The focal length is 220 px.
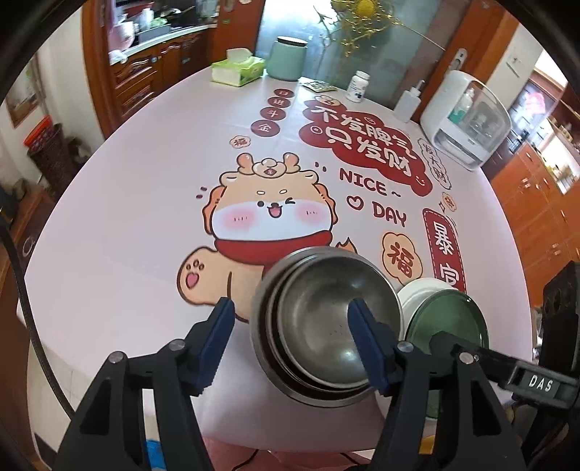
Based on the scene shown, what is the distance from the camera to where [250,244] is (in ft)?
0.856

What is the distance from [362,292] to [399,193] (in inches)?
10.82

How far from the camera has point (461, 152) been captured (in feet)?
1.688

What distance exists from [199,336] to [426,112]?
2.745 feet

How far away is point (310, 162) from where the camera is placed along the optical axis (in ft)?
1.167

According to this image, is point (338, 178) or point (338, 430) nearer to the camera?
point (338, 430)

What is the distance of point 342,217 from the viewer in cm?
31.2

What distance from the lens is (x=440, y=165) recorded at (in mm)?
502

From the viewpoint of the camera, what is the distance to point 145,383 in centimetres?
6.0

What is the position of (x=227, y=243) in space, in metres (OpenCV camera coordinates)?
(-0.071, -0.003, 0.255)

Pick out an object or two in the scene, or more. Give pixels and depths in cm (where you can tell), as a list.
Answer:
- pump bottle (408,103): 52.4 cm
- pill bottle (357,85): 50.5 cm
- round table (145,217): 24.5 cm
- green canister (288,58): 46.9 cm
- white plate (417,297): 25.5 cm
- white appliance (468,120)

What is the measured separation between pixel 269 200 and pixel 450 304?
287 mm

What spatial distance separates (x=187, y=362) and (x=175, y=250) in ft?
0.638

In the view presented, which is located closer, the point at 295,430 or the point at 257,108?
the point at 295,430

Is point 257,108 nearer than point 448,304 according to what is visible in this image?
No

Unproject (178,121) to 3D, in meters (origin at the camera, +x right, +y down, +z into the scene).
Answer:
(-0.218, -0.245, 0.350)

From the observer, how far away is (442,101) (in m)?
0.451

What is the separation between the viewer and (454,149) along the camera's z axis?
0.523 metres
